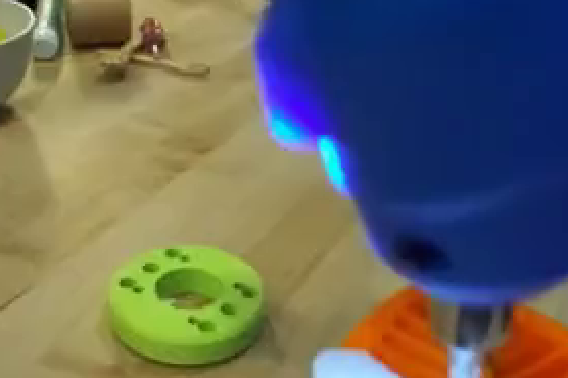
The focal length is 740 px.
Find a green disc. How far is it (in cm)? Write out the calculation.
Location: (186, 299)
Edges: (109, 305), (262, 305)
Apparent size = 262 − 109 = 153 px
Physical size ≈ 8.3 cm
Depth = focal length × physical size ÷ apparent size = 740 × 8.3 ÷ 153 = 40.1 cm
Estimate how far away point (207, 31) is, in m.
0.824
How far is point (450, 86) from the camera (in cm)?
6.6
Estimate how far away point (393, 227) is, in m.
0.083
